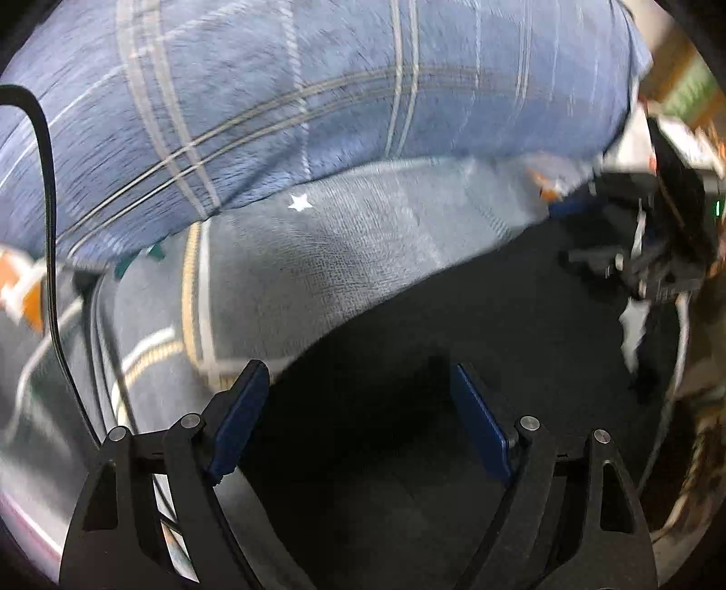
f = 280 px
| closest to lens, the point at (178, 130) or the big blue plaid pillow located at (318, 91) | point at (178, 130) |
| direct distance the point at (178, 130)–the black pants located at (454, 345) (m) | 0.194 |
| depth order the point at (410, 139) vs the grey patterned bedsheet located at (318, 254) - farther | point at (410, 139) |
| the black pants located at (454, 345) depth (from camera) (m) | 0.142 |
